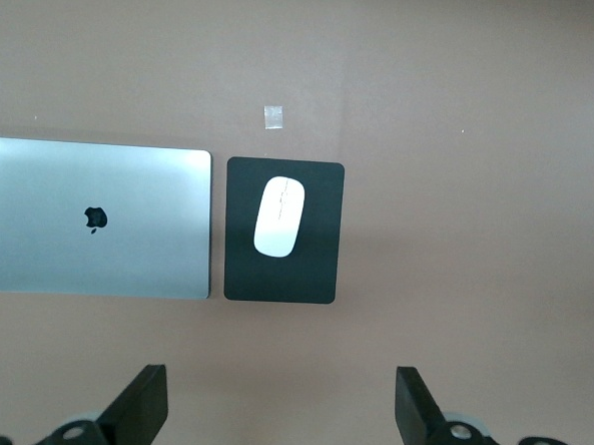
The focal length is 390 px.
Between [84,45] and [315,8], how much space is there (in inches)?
11.91

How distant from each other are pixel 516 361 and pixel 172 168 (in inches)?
23.67

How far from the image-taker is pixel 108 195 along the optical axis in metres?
0.534

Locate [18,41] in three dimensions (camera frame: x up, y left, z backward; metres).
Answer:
(0.231, 0.356, -0.506)

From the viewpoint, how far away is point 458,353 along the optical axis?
23.58 inches

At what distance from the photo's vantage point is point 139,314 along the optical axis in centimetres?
57.3

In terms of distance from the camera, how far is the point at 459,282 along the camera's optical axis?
578mm

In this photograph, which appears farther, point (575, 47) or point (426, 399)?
point (575, 47)

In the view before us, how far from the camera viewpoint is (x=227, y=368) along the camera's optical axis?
1.944ft

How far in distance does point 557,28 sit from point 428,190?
276 millimetres

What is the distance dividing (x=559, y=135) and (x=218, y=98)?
1.584ft

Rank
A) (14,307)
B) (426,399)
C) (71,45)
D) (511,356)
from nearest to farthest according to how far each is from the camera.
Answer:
1. (426,399)
2. (71,45)
3. (14,307)
4. (511,356)

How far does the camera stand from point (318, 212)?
55.4cm

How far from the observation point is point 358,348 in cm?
59.3

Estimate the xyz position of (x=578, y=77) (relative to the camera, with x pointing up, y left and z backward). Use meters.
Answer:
(0.202, -0.393, -0.531)

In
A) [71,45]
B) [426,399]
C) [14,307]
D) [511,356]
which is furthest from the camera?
[511,356]

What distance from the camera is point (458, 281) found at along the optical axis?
1.896 ft

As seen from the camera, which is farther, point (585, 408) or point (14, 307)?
point (585, 408)

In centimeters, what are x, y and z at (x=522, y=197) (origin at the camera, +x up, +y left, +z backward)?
(3.6, -33.1, -55.9)

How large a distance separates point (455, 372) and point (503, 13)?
527 mm

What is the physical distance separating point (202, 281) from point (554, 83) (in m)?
0.568

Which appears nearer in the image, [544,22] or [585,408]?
[544,22]

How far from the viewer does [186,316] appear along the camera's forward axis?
57.5cm
